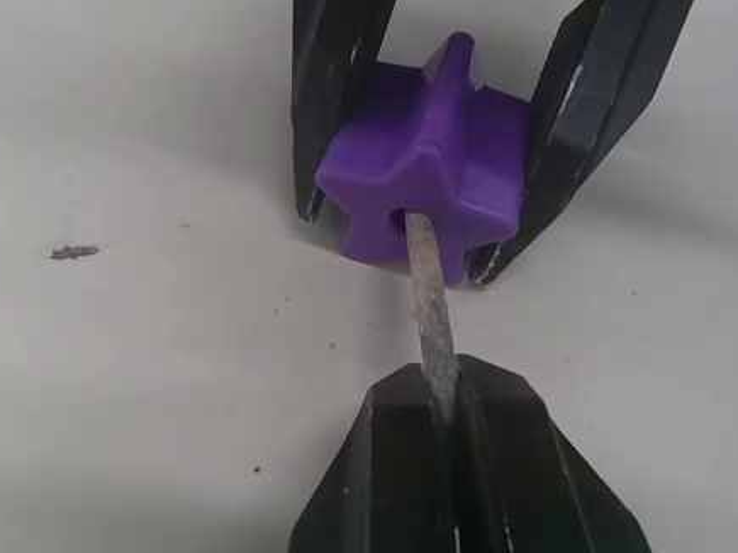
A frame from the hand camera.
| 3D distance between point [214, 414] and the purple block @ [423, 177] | 5 cm. |
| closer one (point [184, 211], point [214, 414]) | Point [214, 414]. |
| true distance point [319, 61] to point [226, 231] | 4 cm. |
